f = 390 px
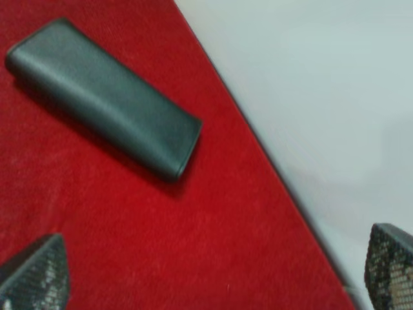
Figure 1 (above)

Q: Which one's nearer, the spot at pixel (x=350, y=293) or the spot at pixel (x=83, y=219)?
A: The spot at pixel (x=83, y=219).
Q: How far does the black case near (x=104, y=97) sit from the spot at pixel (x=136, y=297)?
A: Roughly 0.186 metres.
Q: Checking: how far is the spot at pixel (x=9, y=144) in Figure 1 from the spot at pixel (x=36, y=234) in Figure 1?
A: Roughly 0.083 metres.
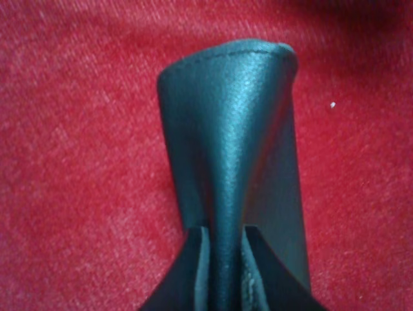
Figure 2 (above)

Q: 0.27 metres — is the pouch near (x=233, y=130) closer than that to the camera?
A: Yes.
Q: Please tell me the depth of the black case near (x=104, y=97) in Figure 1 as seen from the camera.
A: Roughly 0.346 metres.
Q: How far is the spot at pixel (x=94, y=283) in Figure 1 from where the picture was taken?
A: Roughly 0.353 metres.
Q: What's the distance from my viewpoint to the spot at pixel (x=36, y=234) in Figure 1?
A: Roughly 0.343 metres.
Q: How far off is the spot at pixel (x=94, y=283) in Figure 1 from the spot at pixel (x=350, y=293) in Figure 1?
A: Roughly 0.287 metres.
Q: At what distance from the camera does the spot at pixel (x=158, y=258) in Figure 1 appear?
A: Roughly 0.376 metres.
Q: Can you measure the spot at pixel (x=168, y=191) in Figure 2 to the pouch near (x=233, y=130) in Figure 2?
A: Roughly 0.078 metres.
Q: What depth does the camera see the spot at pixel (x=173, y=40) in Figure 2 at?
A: Roughly 0.177 metres.
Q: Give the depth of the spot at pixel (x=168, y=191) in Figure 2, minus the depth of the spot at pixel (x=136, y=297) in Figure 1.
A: -0.182 metres.
